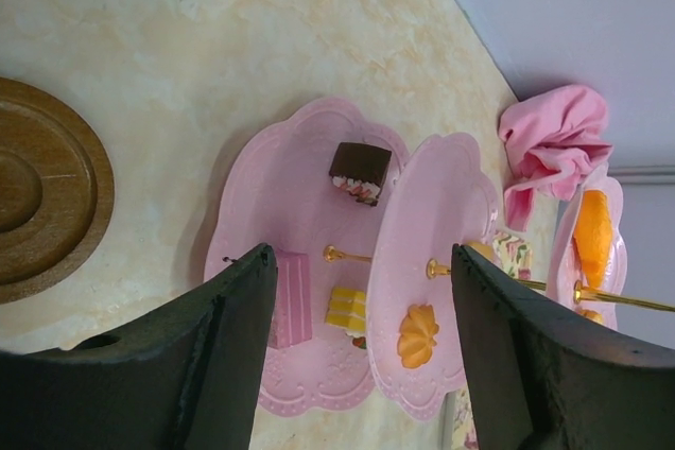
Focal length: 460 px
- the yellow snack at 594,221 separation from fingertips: 16 cm
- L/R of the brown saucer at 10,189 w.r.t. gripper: left
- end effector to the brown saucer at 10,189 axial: 7 cm
